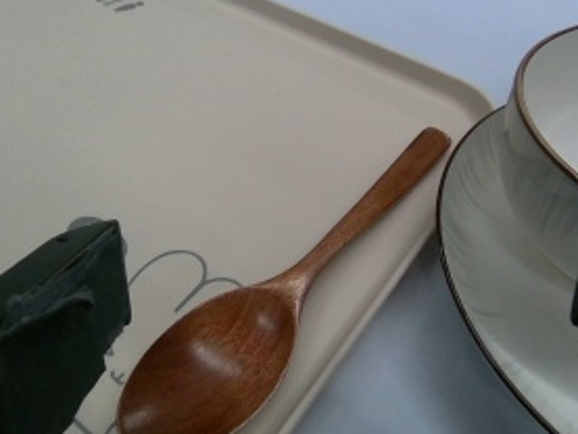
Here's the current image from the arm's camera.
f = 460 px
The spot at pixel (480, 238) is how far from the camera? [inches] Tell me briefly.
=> The spot at pixel (480, 238) is at a depth of 7.0 in.
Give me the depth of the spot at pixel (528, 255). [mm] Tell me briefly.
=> The range from the camera to the spot at pixel (528, 255) is 178 mm.
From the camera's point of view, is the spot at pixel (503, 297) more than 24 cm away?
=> No
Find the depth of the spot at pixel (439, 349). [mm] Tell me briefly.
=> The camera sees the spot at pixel (439, 349) at a depth of 168 mm.
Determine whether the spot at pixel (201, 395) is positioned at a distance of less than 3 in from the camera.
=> No
